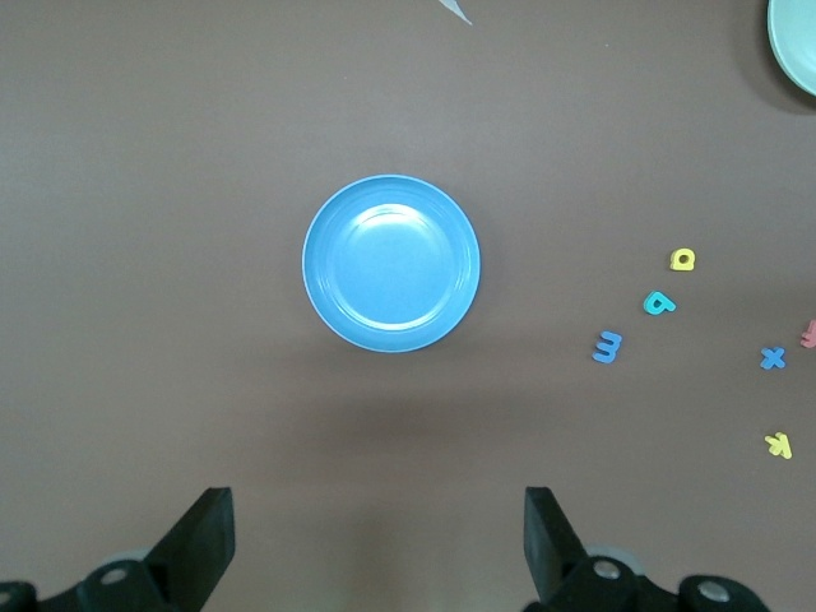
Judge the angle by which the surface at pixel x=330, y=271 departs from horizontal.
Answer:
approximately 24 deg
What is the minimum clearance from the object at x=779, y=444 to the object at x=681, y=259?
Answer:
approximately 23.2 cm
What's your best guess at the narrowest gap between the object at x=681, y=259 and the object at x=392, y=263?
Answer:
approximately 22.0 cm
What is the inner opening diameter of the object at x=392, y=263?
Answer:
approximately 18.4 cm
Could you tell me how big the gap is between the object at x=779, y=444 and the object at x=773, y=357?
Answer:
approximately 8.2 cm
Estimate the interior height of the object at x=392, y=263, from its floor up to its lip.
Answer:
approximately 1.8 cm
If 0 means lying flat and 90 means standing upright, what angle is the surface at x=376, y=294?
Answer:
approximately 2 deg
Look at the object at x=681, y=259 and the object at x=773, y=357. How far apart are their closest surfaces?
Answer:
approximately 13.2 cm
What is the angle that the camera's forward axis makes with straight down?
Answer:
approximately 9 deg
